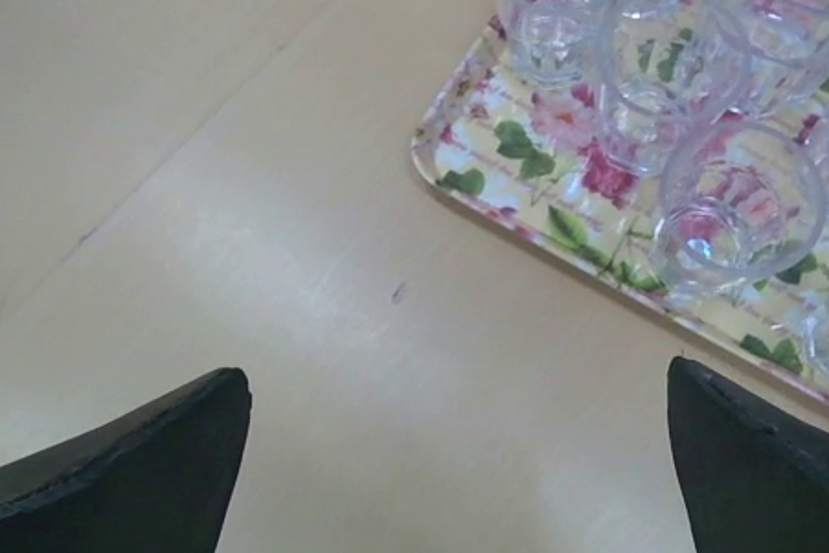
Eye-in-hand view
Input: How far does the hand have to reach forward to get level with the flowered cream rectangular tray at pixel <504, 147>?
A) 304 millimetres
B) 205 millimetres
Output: B)
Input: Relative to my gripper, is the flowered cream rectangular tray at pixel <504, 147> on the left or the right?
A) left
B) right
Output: B)
